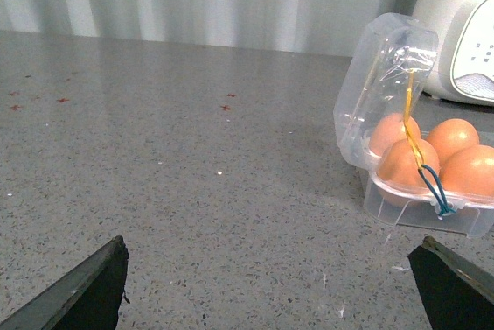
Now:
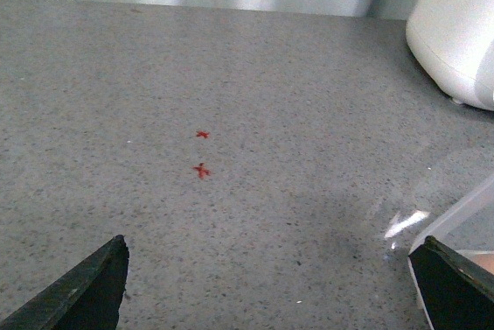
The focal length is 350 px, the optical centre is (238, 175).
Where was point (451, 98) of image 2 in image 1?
[430, 96]
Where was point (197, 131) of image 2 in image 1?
[228, 93]
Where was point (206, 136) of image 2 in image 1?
[233, 95]
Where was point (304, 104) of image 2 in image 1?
[309, 89]
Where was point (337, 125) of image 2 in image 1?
[329, 99]
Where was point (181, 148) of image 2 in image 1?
[215, 98]
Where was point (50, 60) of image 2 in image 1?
[143, 61]
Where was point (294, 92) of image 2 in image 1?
[303, 84]
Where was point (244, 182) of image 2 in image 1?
[251, 113]
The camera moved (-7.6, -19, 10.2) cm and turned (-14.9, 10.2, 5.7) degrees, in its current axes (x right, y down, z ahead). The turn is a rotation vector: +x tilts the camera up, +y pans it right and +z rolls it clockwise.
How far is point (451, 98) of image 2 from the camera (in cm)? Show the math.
Same point in image 1: (430, 96)
Lens distortion: small
With the camera's turn undone = (430, 96) rotated by (14.9, -10.2, -5.7) degrees = (357, -14)
Disparity in y = -14 - 98 = -112 px
Pixels from centre = -14 - 175 = -189 px
Depth = (focal length × move down - pixels from centre × move ahead) / disparity = (350 × (-19) - (-189) × 10.2) / (-112) = (-6650 - (-1927.8)) / (-112) = -4722.2 / (-112) = 42.2 cm
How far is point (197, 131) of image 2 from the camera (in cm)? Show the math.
Same point in image 1: (228, 93)
Lens distortion: small
With the camera's turn undone = (228, 93) rotated by (14.9, -10.2, -5.7) degrees = (146, -10)
Disparity in y = -10 - 131 = -141 px
Pixels from centre = -10 - 175 = -185 px
Depth = (focal length × move down - pixels from centre × move ahead) / disparity = (350 × (-19) - (-185) × 10.2) / (-141) = (-6650 - (-1887)) / (-141) = -4763 / (-141) = 33.8 cm
